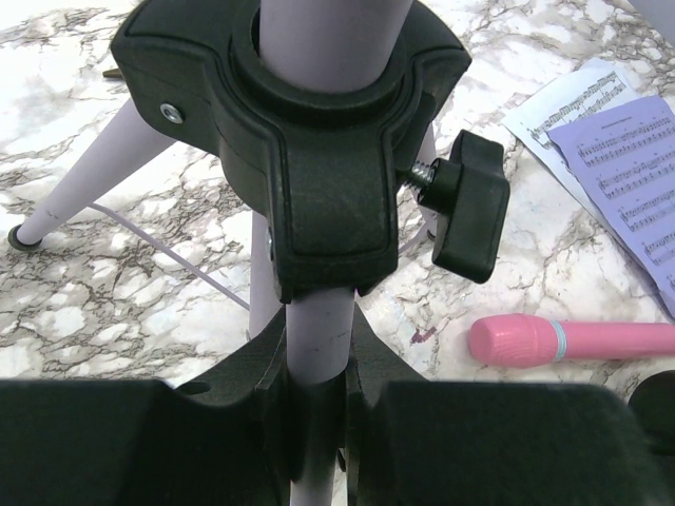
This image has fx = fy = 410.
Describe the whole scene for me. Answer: A stand with pale lilac tubes and a black plastic hub with a clamp knob stands on a white marble-patterned surface, with the gripper's black jaws around its pole at the bottom. To the right are two sheets of printed music, one white and one lilac. Below them is a pink microphone-shaped object with a light blue band, and part of a black object shows at the right edge.
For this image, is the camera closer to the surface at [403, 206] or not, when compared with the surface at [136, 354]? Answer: Nope
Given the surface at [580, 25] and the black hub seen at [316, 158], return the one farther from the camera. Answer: surface at [580, 25]
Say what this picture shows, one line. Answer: A close view down onto a lilac and black tripod-style stand between black gripper jaws, with sheet music and a pink microphone-like object on the marbled surface beside it.
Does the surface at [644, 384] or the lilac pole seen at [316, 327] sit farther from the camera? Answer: surface at [644, 384]
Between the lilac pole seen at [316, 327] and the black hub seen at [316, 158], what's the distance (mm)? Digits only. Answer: 33
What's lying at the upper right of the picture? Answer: Two overlapping sheets of printed music, one white and one lilac.
